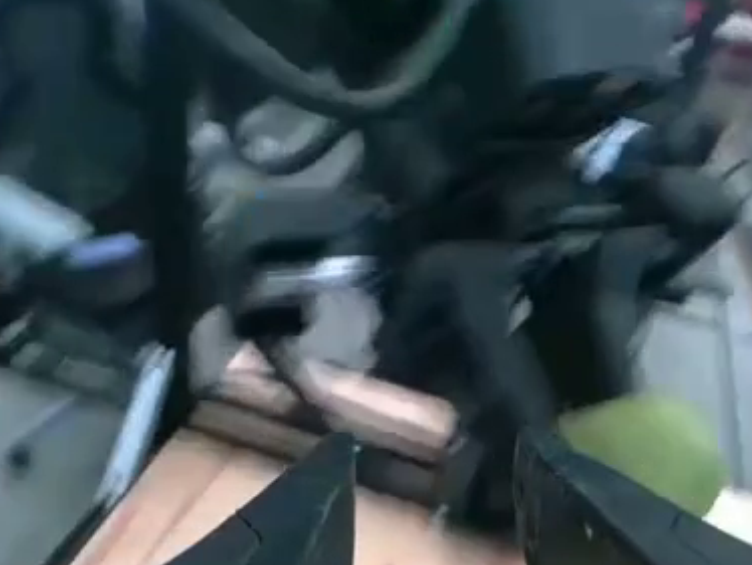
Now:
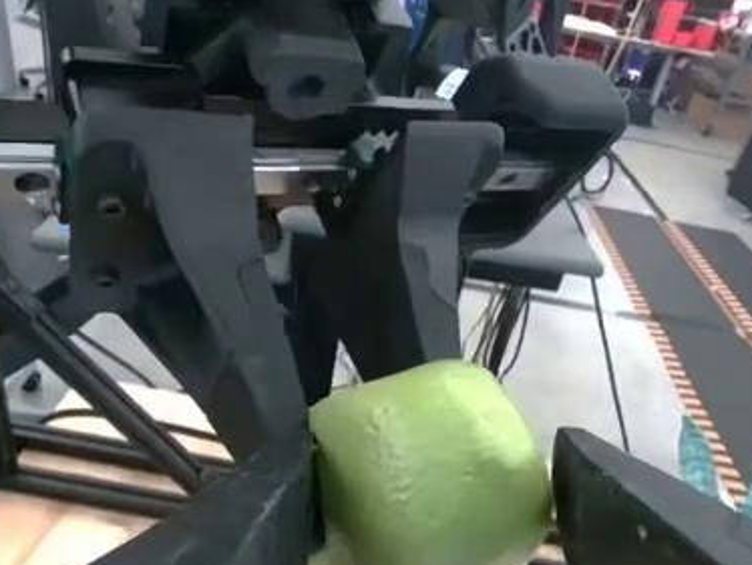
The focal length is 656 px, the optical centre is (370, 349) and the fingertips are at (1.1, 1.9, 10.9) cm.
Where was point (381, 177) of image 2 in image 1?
[580, 265]
